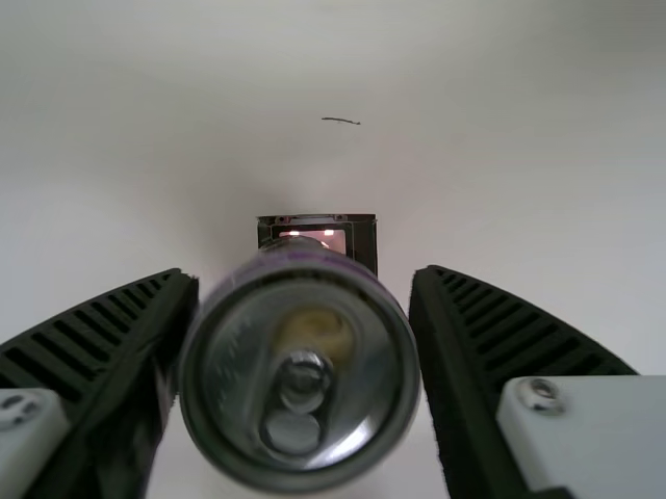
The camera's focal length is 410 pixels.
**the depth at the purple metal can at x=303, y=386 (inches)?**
Roughly 3.6 in from the viewpoint.

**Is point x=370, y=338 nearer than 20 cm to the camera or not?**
yes

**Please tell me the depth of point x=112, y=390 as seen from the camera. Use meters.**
Depth: 0.075 m.

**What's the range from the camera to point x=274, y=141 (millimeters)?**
About 239 mm.

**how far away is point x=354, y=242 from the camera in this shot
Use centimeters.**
24.4 cm, roughly.

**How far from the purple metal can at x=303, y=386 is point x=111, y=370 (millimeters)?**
approx 40 mm

